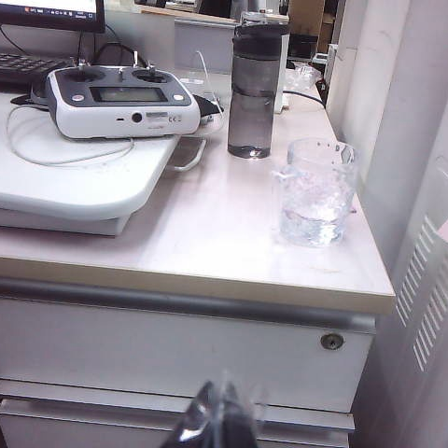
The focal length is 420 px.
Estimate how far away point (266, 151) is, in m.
0.677
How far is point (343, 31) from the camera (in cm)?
88.8
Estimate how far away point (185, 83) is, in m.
0.763
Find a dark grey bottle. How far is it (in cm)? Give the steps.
Location: (258, 89)
Edges: (242, 157), (262, 22)
Size in the image = sqrt((262 - 242)^2 + (157 - 22)^2) = 136 px
Real size: about 19.2 cm
Distance = focal length * real size / size in the image = 420 * 19.2 / 136 = 59.3 cm
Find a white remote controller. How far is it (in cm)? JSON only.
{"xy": [123, 98], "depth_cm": 50.5}
